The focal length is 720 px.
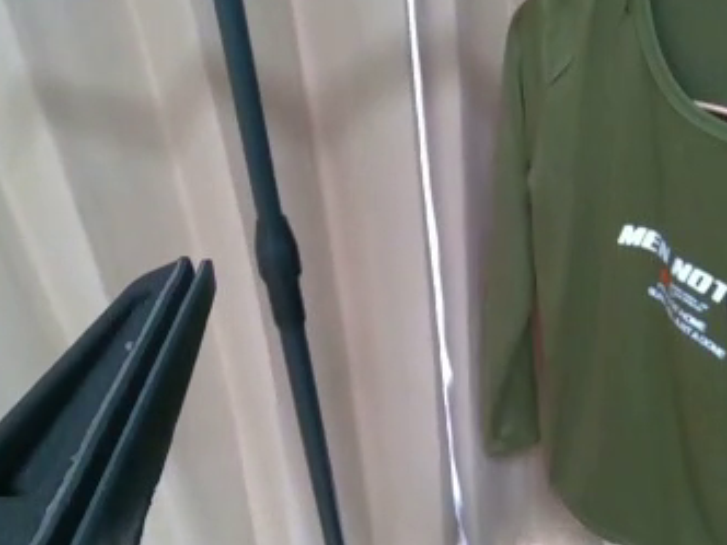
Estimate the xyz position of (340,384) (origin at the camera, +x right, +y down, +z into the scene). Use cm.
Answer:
(-2.8, 14.1, 89.8)

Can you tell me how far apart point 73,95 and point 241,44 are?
27.9cm

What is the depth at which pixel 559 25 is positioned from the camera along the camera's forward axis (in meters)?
0.520

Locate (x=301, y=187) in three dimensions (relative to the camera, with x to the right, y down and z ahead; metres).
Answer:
(-0.065, -0.090, 0.769)

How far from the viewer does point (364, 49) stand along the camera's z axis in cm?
69.7

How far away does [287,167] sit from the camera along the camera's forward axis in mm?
759

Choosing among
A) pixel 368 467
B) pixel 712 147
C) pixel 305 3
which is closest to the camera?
pixel 712 147

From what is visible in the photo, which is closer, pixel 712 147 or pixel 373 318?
pixel 712 147

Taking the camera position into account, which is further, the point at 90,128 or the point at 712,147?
the point at 90,128

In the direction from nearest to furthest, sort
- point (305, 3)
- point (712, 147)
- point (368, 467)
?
1. point (712, 147)
2. point (305, 3)
3. point (368, 467)

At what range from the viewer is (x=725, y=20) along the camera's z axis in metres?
0.446

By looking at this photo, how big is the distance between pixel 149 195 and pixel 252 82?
0.931 ft

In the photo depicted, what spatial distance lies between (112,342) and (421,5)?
62.4cm

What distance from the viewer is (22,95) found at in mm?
715

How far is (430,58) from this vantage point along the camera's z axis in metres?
0.705

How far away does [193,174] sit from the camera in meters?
0.753

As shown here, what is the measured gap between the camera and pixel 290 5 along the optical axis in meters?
0.680

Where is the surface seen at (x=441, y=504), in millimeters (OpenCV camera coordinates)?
(112, 335, 1007)

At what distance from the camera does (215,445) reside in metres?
0.931

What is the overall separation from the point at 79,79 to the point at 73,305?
264 millimetres

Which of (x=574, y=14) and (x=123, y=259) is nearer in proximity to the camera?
(x=574, y=14)

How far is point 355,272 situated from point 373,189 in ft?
0.340

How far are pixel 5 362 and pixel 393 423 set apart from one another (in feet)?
1.565
